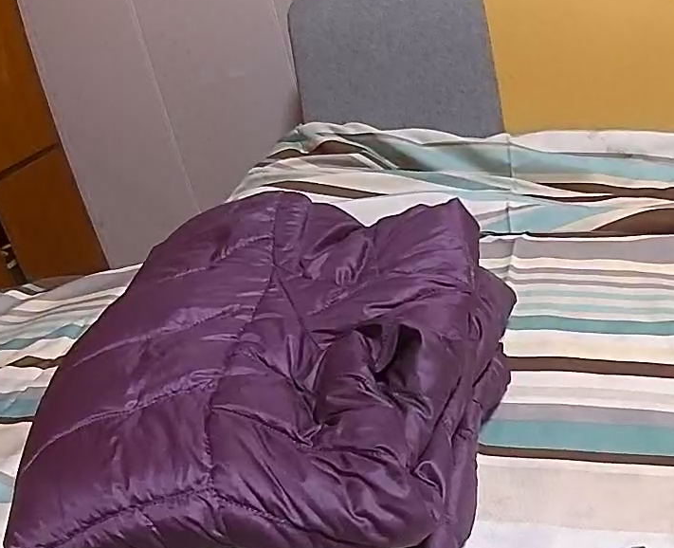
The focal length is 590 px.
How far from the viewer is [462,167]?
96.2 centimetres

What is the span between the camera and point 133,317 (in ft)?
1.07

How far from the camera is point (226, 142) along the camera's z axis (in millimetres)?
1558

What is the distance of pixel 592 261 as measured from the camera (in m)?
0.47

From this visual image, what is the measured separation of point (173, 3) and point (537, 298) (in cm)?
136.4

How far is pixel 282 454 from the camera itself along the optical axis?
0.680ft

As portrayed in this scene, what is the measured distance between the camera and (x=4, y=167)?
1.48 m

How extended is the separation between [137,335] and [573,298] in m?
0.32

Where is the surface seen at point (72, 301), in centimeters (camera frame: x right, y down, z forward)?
(-32.6, 2.2, 67.0)

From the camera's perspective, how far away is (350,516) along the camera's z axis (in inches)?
7.45

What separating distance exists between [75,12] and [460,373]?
170.7 centimetres

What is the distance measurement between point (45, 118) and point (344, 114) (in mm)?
1092

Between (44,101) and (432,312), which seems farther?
(44,101)

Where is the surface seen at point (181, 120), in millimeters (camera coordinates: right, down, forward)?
(-432, -442, 1566)

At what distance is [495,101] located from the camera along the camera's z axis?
3.266 ft

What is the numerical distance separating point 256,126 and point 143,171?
0.41 metres

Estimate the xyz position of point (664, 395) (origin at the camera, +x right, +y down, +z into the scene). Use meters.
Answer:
(0.198, 0.066, 0.306)

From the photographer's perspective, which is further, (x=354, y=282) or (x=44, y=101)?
(x=44, y=101)

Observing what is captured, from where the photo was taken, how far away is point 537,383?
350mm

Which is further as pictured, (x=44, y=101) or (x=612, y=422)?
(x=44, y=101)

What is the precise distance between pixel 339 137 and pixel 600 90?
476 mm

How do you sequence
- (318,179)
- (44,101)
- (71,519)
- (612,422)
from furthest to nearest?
(44,101)
(318,179)
(612,422)
(71,519)

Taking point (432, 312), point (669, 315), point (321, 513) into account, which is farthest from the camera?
point (669, 315)
